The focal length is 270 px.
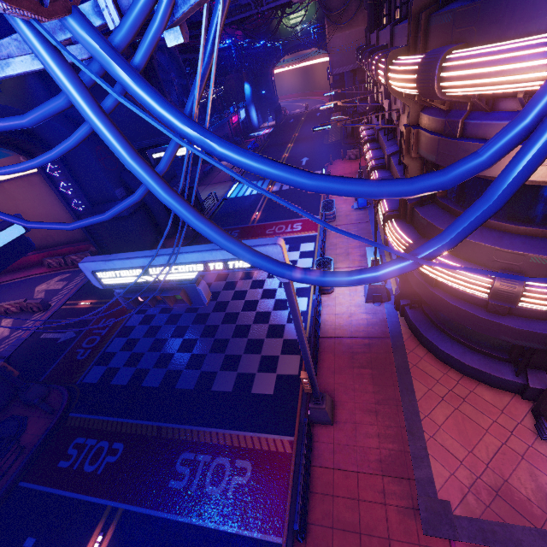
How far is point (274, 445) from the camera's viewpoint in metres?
9.45

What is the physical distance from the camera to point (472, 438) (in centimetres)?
820

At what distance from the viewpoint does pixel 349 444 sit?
881 cm

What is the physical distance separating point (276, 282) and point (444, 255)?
9.92m

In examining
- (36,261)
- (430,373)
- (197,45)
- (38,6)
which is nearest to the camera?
(38,6)

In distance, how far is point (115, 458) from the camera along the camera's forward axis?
10.4m

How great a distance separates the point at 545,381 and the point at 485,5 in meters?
9.71

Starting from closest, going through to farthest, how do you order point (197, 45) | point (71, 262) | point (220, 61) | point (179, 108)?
point (179, 108) → point (197, 45) → point (71, 262) → point (220, 61)

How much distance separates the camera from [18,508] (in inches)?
384

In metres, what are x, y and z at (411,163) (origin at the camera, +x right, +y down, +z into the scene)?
(4.32, -3.44, 8.55)

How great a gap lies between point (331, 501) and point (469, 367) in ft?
20.3

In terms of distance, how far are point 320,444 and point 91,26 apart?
10665 millimetres

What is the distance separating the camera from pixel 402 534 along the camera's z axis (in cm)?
697

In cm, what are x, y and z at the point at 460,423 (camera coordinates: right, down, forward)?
(584, 469, 855)

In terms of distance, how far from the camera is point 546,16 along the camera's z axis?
4289 mm

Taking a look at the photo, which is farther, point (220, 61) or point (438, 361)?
point (220, 61)

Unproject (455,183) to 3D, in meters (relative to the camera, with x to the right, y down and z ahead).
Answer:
(1.71, -0.84, 2.56)

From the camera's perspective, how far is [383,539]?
6977 millimetres

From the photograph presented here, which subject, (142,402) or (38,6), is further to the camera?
(142,402)

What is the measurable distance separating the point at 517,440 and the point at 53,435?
17086 millimetres

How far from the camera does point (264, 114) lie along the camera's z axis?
6169 cm

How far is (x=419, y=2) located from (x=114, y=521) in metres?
16.8

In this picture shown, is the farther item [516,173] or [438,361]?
[438,361]
